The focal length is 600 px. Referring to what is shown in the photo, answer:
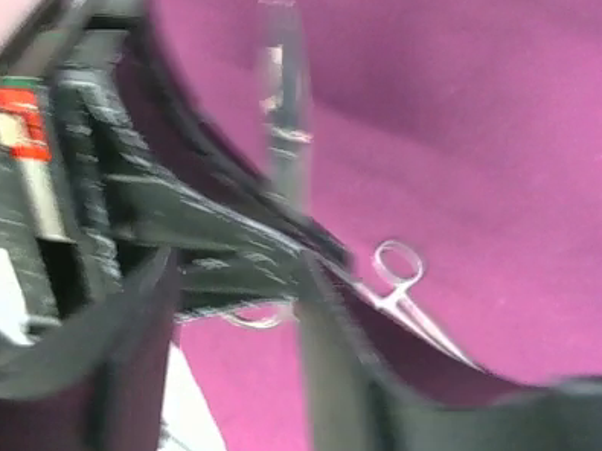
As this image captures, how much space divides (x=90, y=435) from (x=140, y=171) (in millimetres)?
97

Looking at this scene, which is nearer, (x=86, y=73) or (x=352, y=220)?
(x=86, y=73)

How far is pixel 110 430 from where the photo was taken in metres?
0.08

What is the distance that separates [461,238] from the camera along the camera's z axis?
0.952ft

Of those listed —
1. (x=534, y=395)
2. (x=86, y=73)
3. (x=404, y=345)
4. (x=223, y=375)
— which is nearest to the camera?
(x=534, y=395)

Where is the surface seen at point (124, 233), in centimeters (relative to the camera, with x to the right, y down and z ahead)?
(-5.0, 0.2, 16.7)

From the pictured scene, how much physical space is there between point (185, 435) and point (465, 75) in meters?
0.35

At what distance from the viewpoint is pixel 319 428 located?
11.7 cm

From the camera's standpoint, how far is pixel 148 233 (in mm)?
171

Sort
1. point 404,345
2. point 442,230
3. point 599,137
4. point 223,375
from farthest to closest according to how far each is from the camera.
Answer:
point 223,375
point 442,230
point 599,137
point 404,345

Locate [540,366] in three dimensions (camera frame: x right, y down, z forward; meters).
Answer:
(0.113, 0.067, 0.302)

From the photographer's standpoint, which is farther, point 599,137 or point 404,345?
point 599,137

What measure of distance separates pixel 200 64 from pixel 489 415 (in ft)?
0.96

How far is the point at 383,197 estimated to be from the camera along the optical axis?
29.9 centimetres

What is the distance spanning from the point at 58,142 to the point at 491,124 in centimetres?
18.5

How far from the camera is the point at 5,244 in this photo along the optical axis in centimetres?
15.8

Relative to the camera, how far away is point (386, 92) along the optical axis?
10.78 inches

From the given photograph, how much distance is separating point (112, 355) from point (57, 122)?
80 mm

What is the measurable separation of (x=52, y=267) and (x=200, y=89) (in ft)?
0.58

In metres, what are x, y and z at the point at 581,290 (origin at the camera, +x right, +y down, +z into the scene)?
(0.122, 0.028, 0.276)

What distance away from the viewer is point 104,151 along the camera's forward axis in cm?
14.9

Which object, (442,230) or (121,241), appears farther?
(442,230)

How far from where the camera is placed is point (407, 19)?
0.26m
